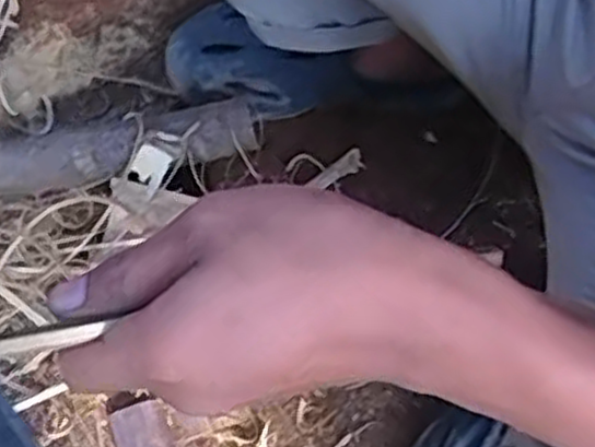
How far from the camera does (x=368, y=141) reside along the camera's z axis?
0.751m

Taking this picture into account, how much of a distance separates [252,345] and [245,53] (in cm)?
48.0

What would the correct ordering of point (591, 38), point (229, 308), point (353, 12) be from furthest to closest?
1. point (353, 12)
2. point (591, 38)
3. point (229, 308)

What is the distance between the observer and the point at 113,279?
272mm

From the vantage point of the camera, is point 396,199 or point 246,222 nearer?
point 246,222

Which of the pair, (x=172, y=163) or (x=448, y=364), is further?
(x=172, y=163)

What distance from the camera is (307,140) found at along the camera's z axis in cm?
75.3

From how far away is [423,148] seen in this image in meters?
0.749

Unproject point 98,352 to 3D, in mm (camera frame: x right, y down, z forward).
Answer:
(-65, 42, 268)

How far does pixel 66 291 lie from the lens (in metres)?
0.280

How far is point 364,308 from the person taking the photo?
25.7 cm

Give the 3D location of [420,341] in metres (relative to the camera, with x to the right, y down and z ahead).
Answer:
(0.039, 0.037, 0.262)

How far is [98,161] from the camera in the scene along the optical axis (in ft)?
2.199

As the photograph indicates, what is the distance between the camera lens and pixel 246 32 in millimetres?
701

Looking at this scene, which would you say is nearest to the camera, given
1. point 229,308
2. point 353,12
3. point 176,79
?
point 229,308

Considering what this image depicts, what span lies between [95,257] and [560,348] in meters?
0.509

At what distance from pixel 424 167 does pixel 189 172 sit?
8.32 inches

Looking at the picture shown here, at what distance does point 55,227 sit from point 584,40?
444mm

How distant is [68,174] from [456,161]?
1.102ft

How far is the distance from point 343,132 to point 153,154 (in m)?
0.181

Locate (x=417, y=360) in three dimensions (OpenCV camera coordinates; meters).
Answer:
(0.038, 0.044, 0.265)

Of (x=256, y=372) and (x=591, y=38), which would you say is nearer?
(x=256, y=372)

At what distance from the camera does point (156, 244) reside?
268mm
